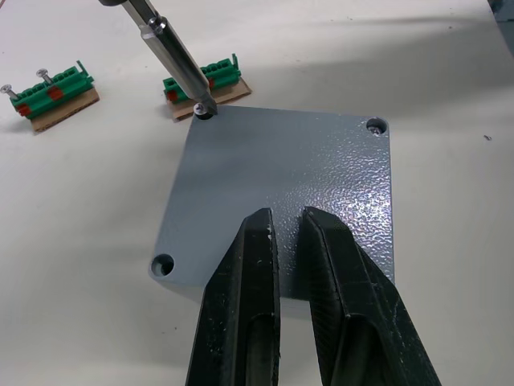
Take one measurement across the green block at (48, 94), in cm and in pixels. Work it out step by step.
Actual size ≈ 4.9 cm
Edge pixels: (17, 111), (87, 73)
Size in pixels = √((87 − 17)² + (111 − 73)²) = 80 px
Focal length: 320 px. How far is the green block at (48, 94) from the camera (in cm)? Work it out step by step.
Distance = focal length × actual size ÷ size in pixels = 320 × 4.9 ÷ 80 = 19.6 cm
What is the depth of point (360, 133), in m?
0.118
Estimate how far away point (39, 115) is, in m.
0.208
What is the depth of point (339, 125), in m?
0.121
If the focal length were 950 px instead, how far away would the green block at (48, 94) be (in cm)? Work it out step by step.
Distance = focal length × actual size ÷ size in pixels = 950 × 4.9 ÷ 80 = 58.2 cm
